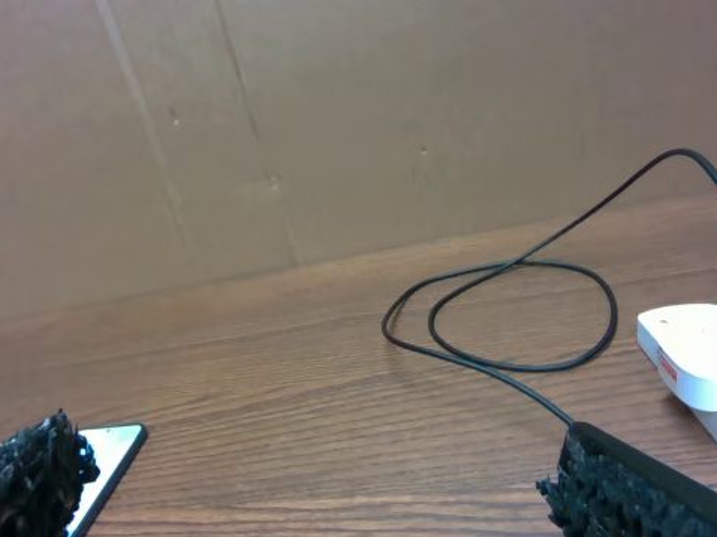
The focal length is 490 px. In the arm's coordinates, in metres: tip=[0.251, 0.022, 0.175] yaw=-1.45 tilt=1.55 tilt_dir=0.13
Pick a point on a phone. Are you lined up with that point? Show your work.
Phone: pixel (116, 442)
Spot straight below the gripper: below the image
Offset right in the image ≈ -0.232 m
Offset up in the image ≈ 0.231 m
Image right, in the arm's axes = (cos(yaw), sin(yaw)) = (cos(-1.45), sin(-1.45)) = (0.121, -0.993)
Image up, in the arm's axes = (-sin(yaw), cos(yaw)) = (0.993, 0.121)
Move = offset right × image right + offset up × image up = -0.232 × (0.121, -0.993) + 0.231 × (0.993, 0.121) = (0.201, 0.258) m
New position = tip + move = (0.251, 0.022) + (0.201, 0.258) = (0.452, 0.280) m
Length of the move = √(0.201² + 0.258²) = 0.327 m
Lined up (within 0.02 m)? 0.327 ≥ 0.02, so no
